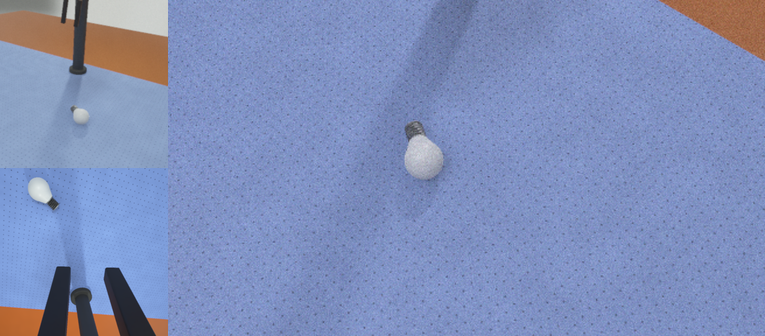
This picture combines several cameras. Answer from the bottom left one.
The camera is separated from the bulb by 30.9 cm.
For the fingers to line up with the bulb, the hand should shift 9.1 cm left.
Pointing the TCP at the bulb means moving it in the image up.
